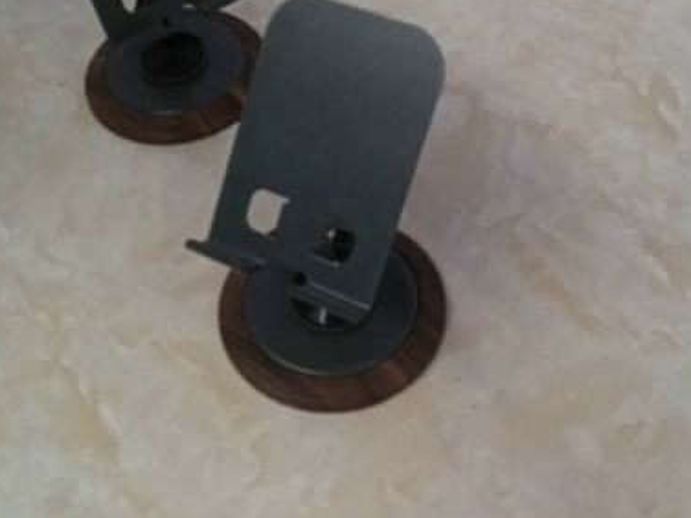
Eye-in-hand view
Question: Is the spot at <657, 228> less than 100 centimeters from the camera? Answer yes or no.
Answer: Yes.

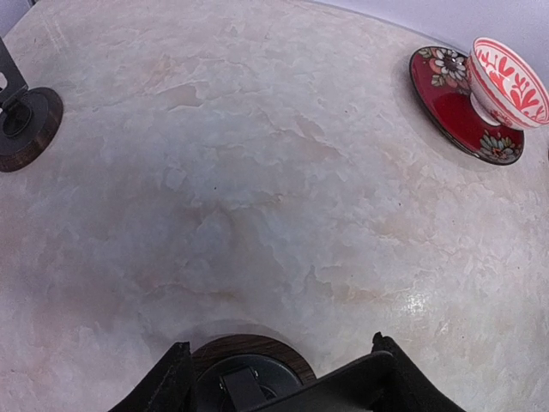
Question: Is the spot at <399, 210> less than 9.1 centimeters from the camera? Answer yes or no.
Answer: No.

